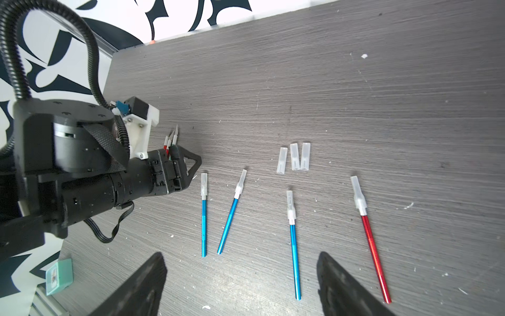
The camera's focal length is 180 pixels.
**Question:** How much do the fingers need to go left or right to get in line with the translucent whitish protective cap near (283, 155) (centimeters)? No need to be exact.
**Answer:** 6 cm right

**Question:** Tell me the along-axis distance from the gripper's tips to the translucent whitish protective cap near (283, 155). Measure in centimeters. No need to be exact.
**Answer:** 21 cm

